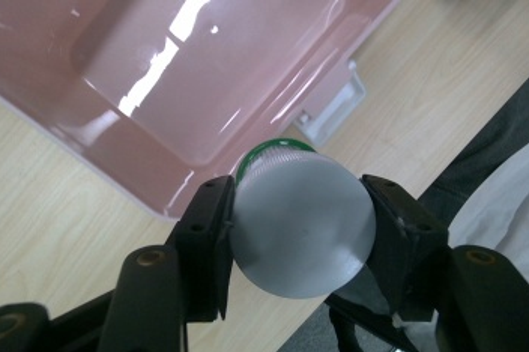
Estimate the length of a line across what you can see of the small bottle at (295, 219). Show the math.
Actual size ≈ 3.9 cm
Opposite edges: (233, 212), (374, 228)
Size in the image = √((374 - 233)² + (228 - 212)²) = 142 px
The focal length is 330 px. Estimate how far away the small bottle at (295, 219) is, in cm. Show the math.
Distance from the camera = focal length × actual size / size in the image = 330 × 3.9 / 142 = 9.1 cm
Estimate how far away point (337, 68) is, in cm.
17.0
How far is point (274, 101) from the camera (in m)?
0.290
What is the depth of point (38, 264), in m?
0.293
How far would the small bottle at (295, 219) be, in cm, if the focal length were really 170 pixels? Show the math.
Distance from the camera = focal length × actual size / size in the image = 170 × 3.9 / 142 = 4.7 cm
